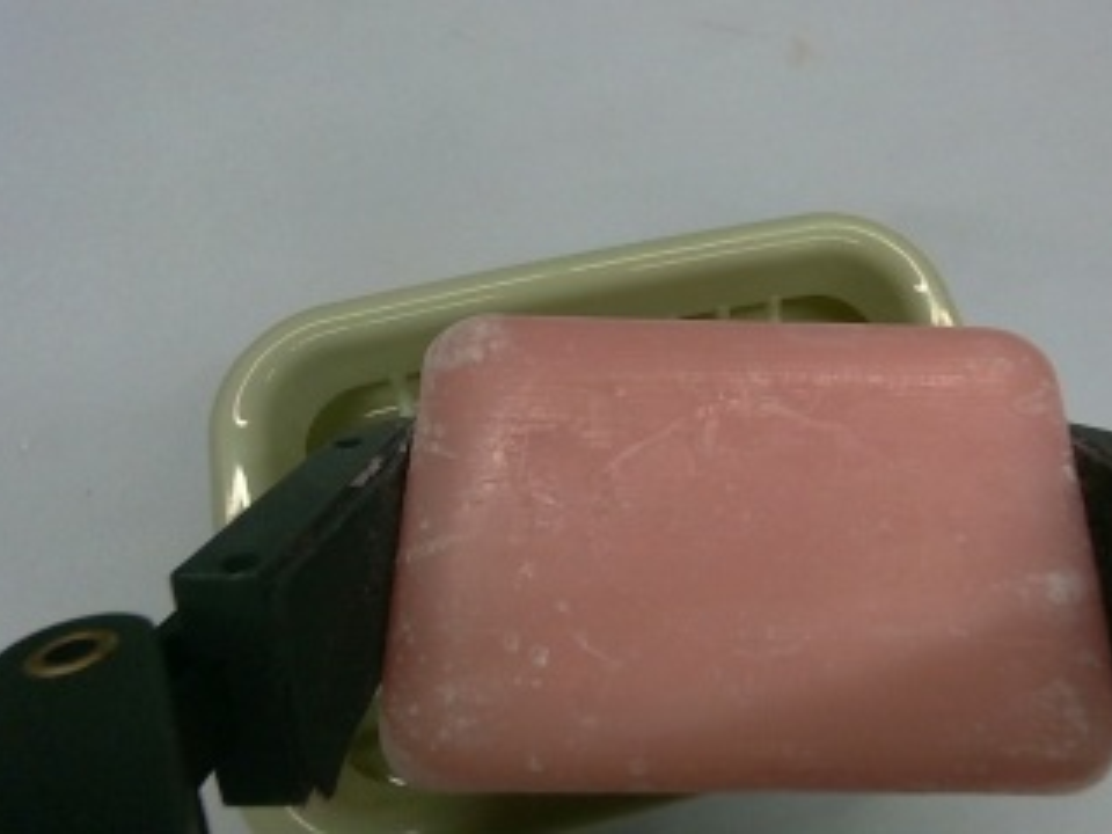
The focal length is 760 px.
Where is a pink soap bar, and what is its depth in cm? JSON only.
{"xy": [745, 575], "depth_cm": 7.4}
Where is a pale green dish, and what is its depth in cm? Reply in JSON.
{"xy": [818, 269], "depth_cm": 13.7}
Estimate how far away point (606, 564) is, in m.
0.075
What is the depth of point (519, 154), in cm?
17.5
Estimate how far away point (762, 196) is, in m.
0.176
